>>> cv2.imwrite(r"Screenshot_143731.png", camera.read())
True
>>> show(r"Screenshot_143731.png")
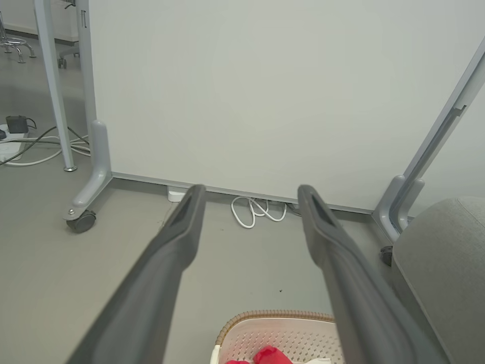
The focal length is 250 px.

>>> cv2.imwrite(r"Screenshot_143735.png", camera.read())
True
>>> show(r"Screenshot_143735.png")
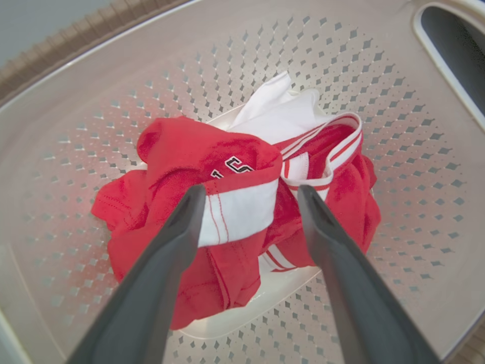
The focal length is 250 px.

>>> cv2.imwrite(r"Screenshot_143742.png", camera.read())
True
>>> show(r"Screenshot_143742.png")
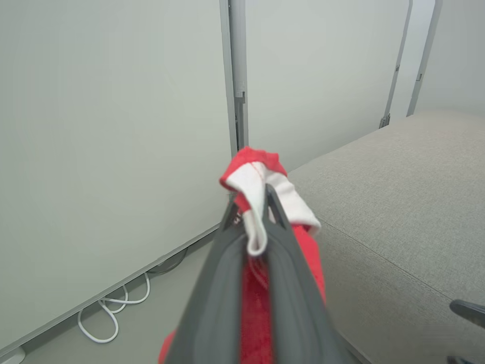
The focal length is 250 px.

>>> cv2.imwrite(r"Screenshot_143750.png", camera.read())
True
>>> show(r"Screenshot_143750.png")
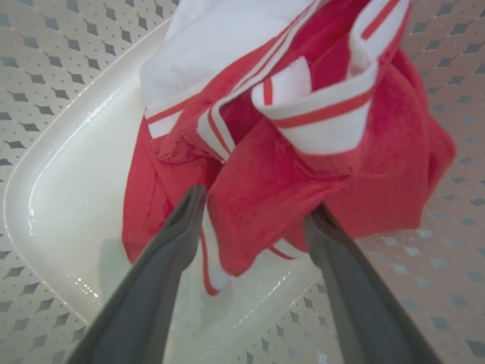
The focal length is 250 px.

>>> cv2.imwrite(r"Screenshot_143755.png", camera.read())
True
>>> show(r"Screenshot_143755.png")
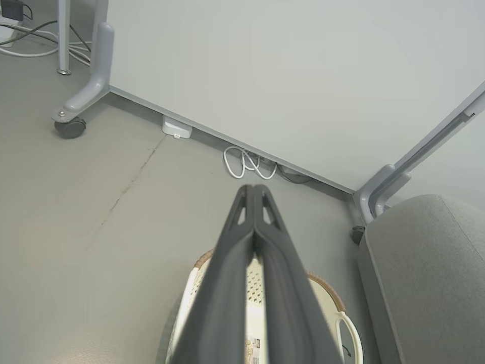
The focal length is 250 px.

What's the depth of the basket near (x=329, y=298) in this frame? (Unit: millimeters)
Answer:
459 millimeters.
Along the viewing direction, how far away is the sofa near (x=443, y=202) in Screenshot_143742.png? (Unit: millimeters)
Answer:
432 millimeters.
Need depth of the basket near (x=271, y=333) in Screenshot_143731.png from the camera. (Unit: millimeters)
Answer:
447 millimeters.
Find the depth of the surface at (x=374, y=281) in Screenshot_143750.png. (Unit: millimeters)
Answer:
59 millimeters.
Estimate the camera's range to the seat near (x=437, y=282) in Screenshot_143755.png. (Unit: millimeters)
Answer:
454 millimeters.
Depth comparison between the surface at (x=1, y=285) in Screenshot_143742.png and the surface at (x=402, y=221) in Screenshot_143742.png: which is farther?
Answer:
The surface at (x=1, y=285) in Screenshot_143742.png.
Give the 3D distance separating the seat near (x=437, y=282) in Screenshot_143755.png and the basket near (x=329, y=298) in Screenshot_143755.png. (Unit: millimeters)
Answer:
220 millimeters.
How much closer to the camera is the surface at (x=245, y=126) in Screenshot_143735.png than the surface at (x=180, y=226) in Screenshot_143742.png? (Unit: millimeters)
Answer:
532 millimeters.
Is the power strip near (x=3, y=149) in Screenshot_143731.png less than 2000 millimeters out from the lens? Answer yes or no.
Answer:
Yes.
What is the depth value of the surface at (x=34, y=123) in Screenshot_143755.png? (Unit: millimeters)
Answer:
639 millimeters.
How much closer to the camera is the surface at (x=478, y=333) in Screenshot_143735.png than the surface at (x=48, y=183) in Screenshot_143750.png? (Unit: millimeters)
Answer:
55 millimeters.
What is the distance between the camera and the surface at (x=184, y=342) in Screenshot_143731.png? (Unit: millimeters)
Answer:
512 millimeters.
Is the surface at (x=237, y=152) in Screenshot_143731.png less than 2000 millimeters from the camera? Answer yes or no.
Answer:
Yes.
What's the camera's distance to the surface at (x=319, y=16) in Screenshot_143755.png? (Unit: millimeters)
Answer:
557 millimeters.
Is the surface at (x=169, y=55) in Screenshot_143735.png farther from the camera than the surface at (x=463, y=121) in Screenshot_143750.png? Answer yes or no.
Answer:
Yes.
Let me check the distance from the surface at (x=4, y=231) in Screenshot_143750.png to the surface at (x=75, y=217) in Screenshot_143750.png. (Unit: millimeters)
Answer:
36 millimeters.
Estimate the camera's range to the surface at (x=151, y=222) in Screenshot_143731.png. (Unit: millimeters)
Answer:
757 millimeters.
